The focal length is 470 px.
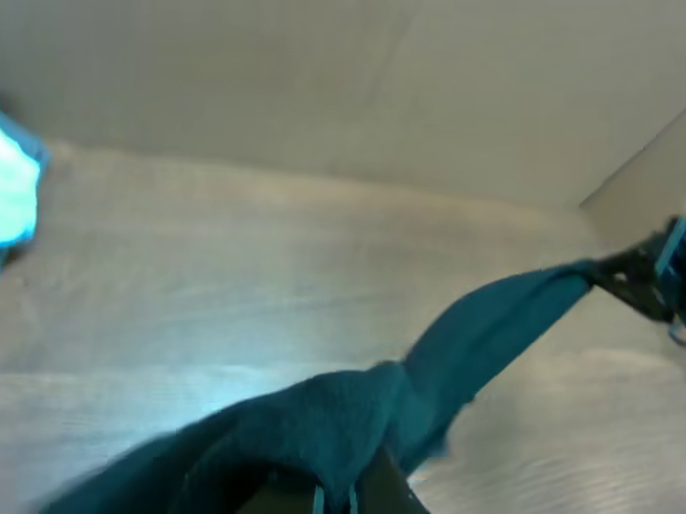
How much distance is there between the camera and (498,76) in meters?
0.759

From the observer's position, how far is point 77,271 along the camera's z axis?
1.924 feet

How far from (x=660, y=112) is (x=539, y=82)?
31.5cm

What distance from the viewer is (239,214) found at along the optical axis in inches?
29.09

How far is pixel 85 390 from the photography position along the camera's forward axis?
20.21 inches

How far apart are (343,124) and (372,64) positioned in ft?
0.386

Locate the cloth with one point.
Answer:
(450,359)

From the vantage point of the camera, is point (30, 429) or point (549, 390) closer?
point (30, 429)

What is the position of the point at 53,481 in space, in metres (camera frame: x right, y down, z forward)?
(-0.290, 0.226, 0.456)

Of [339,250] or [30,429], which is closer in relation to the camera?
[30,429]

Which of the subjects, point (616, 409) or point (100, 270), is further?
point (616, 409)

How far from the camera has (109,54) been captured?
1.949 feet

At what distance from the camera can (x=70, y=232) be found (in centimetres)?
61.4

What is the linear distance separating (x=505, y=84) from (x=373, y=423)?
809 millimetres

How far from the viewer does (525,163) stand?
0.958 meters

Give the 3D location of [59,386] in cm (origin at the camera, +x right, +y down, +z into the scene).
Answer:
(-31.5, 14.3, 50.6)

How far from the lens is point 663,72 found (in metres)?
0.824

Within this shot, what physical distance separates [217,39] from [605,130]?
2.482ft
